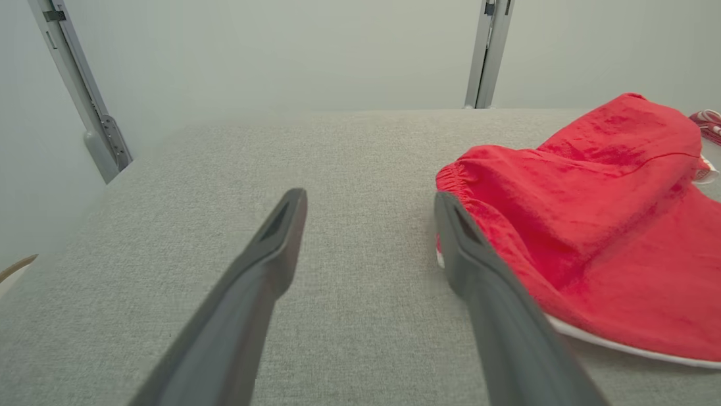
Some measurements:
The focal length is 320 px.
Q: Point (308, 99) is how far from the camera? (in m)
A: 0.850 metres
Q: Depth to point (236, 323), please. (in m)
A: 0.067 metres
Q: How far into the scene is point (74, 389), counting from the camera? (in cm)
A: 18.9 centimetres
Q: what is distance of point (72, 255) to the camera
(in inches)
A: 10.7 inches
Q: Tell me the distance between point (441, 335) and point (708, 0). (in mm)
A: 1120 millimetres
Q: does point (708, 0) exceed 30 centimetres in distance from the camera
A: yes
